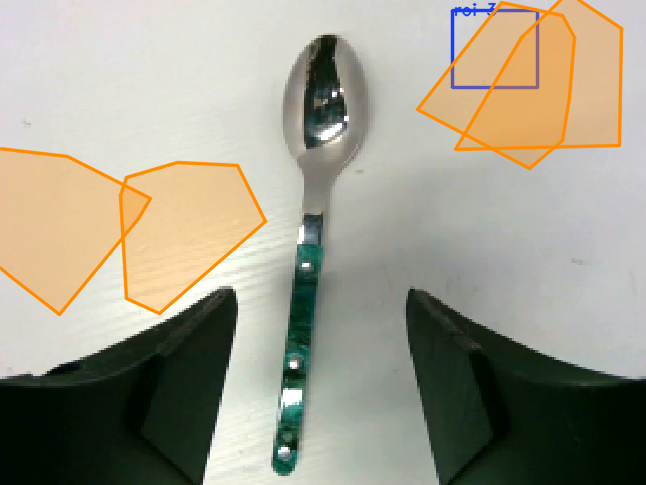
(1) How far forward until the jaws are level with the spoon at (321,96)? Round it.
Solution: 3 in.
